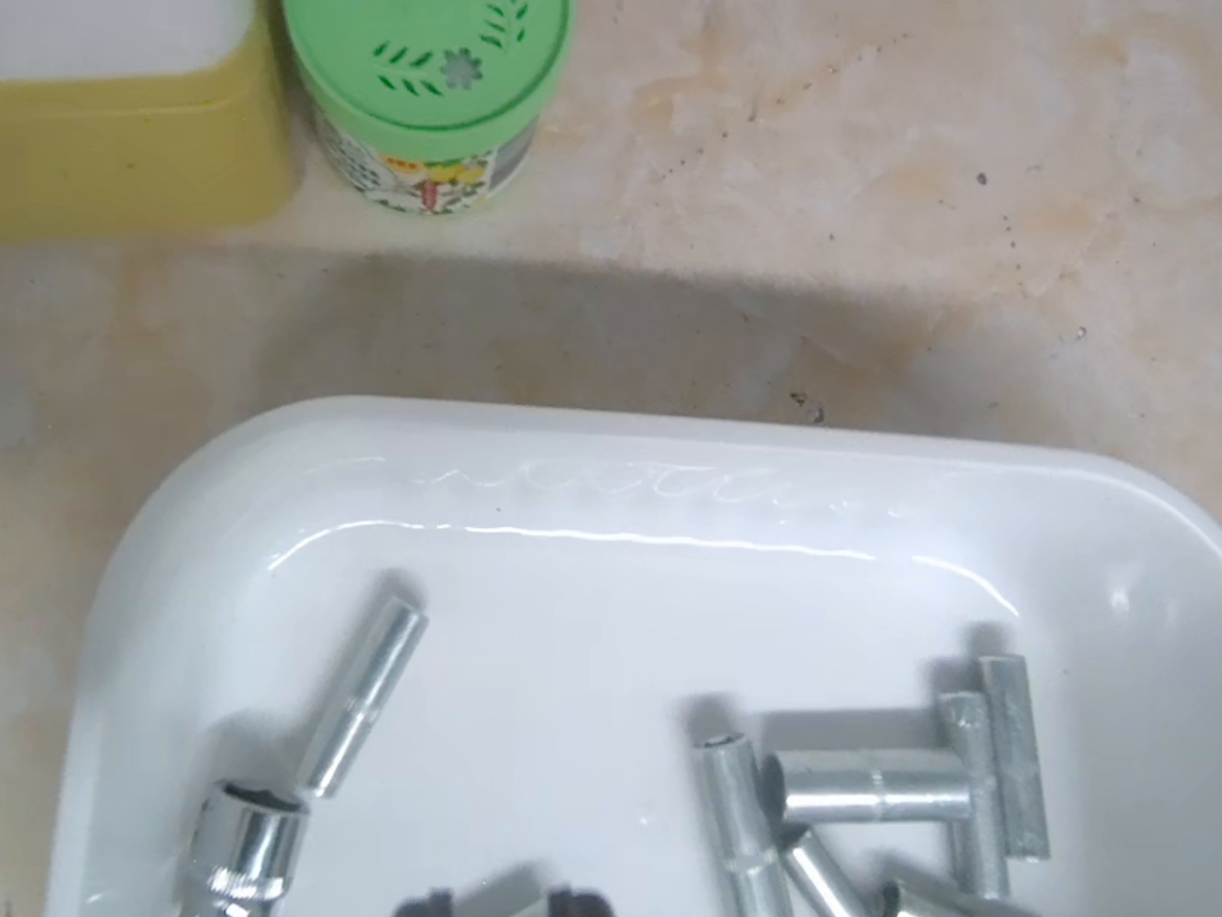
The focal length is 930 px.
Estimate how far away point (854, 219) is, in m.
0.274
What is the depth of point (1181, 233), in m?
0.285
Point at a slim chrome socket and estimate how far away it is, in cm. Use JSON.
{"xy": [729, 772], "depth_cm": 23.0}
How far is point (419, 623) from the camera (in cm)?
23.1
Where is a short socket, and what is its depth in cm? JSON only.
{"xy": [241, 852], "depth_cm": 20.8}
